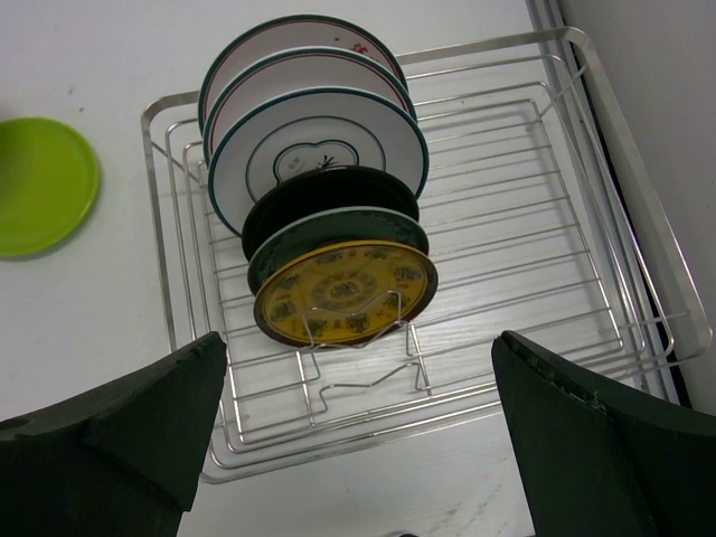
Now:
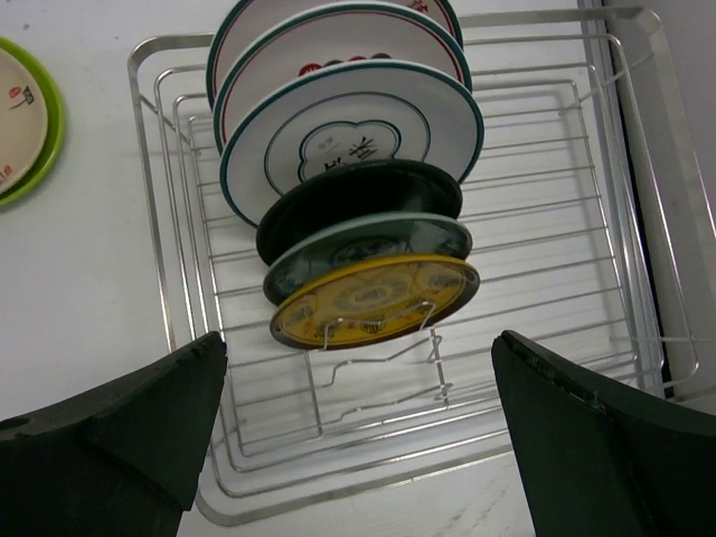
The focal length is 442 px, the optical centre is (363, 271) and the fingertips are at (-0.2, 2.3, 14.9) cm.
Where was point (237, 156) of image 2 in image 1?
[222, 173]
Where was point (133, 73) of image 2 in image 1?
[146, 126]
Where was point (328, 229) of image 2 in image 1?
[297, 221]
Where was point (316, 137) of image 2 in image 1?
[284, 158]
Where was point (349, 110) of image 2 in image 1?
[307, 133]
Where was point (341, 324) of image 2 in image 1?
[327, 324]
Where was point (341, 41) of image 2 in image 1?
[294, 80]
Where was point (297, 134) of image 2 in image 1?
[268, 156]
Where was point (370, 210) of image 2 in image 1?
[334, 207]
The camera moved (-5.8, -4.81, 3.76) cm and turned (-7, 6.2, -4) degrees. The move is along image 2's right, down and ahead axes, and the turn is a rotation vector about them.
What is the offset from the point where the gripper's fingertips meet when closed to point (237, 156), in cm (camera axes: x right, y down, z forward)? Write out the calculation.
Same point in image 1: (222, 173)
Lens distortion: small
Without the rotation = (222, 173) rotated by (7, -6.2, 4) degrees = (170, 97)
Parallax in x = 170 - 237 = -67 px
Pixels from centre = 170 - 363 = -193 px
Depth = (focal length × move right - pixels from centre × move ahead) / parallax = (442 × (-5.8) - (-193) × 3.76) / (-67) = (-2563.6 - (-725.68)) / (-67) = -1837.92 / (-67) = 27.4 cm
Right of the camera = (x - centre x) × depth / focal length = (237 - 363) × 27.4 / 442 = -7.8 cm
Down from the camera = (y - centre y) × depth / focal length = (156 - 271) × 27.4 / 442 = -7.1 cm
Offset = (right, down, depth) - fingertips = (-7.8, -7.1, 27.4) - (-0.2, 2.3, 14.9) = (-7.6, -9.4, 12.5) cm
Would the fingertips close on that exact spot? no
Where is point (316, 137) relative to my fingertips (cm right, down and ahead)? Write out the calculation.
Same point in image 1: (284, 158)
Lens distortion: small
Without the rotation = (284, 158) rotated by (7, -6.2, 4) degrees = (240, 87)
Parallax in x = 240 - 316 = -76 px
Pixels from centre = 240 - 363 = -123 px
Depth = (focal length × move right - pixels from centre × move ahead) / parallax = (442 × (-5.8) - (-123) × 3.76) / (-76) = (-2563.6 - (-462.48)) / (-76) = -2101.12 / (-76) = 27.6 cm
Right of the camera = (x - centre x) × depth / focal length = (316 - 363) × 27.6 / 442 = -2.9 cm
Down from the camera = (y - centre y) × depth / focal length = (137 - 271) × 27.6 / 442 = -8.4 cm
Offset = (right, down, depth) - fingertips = (-2.9, -8.4, 27.6) - (-0.2, 2.3, 14.9) = (-2.7, -10.7, 12.7) cm
Would the fingertips close on that exact spot? no
